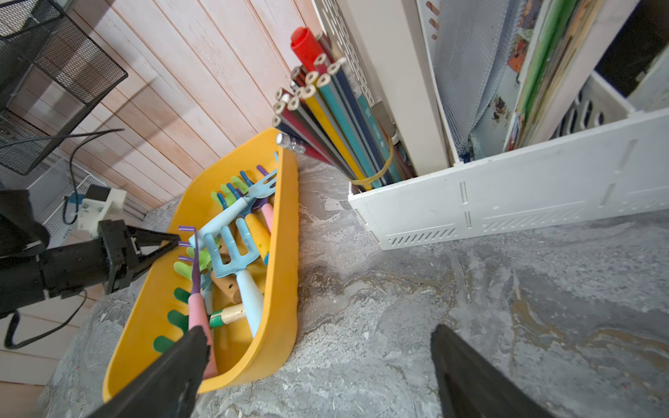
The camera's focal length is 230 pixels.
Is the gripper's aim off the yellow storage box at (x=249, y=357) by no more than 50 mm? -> no
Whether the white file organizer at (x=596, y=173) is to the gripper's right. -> yes
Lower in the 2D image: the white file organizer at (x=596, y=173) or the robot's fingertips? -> the robot's fingertips
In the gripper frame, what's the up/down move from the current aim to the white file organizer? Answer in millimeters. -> up by 40 mm
